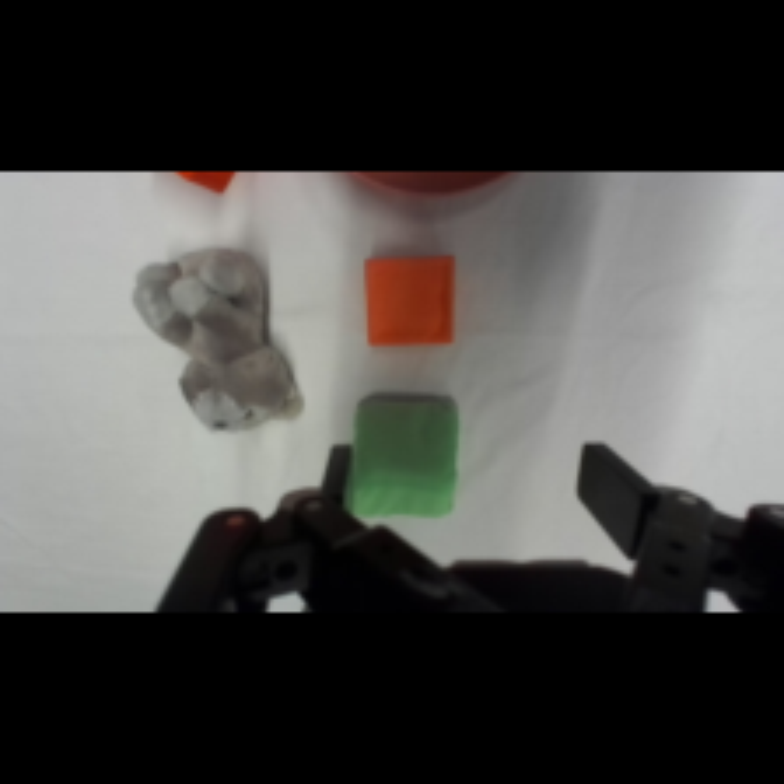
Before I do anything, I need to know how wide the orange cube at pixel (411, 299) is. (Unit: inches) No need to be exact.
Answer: 2 in
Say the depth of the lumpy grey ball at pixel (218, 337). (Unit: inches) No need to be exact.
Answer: 11 in
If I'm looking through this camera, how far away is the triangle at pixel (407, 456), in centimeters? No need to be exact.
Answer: 31 cm
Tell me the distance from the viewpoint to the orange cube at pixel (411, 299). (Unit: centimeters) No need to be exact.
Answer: 27 cm
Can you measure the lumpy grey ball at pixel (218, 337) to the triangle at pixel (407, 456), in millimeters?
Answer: 155 mm
